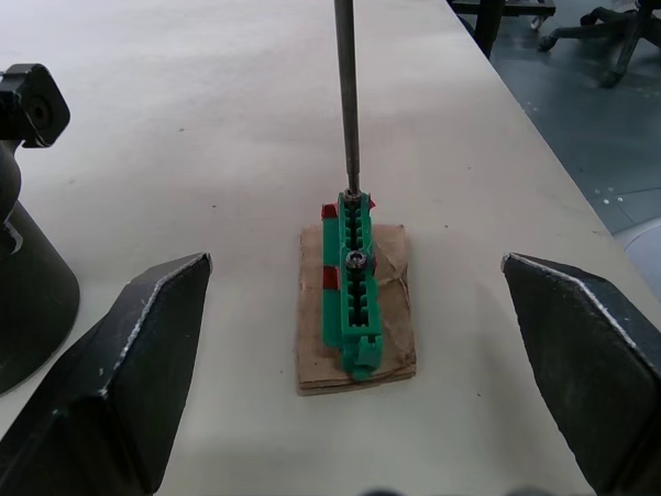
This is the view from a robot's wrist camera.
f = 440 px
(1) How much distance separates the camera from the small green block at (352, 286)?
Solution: 99 mm.
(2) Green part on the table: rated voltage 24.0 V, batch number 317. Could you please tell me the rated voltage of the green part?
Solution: 24.0 V
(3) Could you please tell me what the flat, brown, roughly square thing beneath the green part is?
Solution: A piece of cardboard
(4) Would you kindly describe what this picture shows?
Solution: A narrow green part with red bits rests on a flat base on a table, with a thin metal rod reaching down to it and dark gripper fingers on either side.
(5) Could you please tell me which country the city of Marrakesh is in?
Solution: Morocco
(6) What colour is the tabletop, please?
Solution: The tabletop is off-white.
